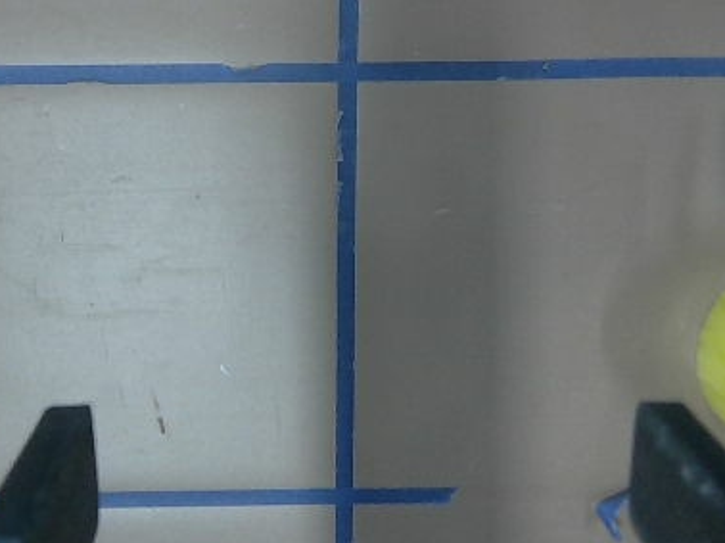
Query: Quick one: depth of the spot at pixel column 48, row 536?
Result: approx. 11.8 cm
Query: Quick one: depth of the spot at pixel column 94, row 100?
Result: approx. 44.2 cm
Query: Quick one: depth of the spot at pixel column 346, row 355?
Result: approx. 49.1 cm
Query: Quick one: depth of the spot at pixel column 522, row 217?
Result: approx. 47.7 cm
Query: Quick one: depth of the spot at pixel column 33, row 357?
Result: approx. 47.8 cm
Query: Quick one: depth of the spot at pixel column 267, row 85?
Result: approx. 44.7 cm
